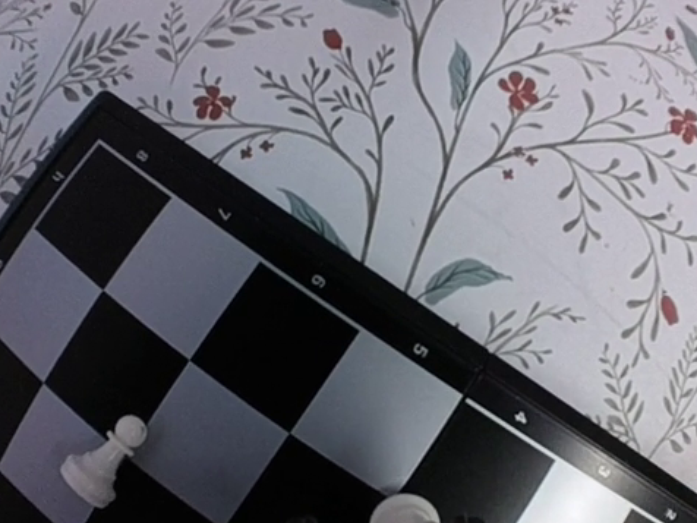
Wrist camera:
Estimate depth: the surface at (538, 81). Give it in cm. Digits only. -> 16.5
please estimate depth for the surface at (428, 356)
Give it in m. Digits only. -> 0.125
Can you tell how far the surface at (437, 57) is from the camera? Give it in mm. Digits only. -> 165
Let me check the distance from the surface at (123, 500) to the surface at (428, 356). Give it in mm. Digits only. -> 90
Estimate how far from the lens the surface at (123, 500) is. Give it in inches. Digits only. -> 4.4
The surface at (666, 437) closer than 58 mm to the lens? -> No.
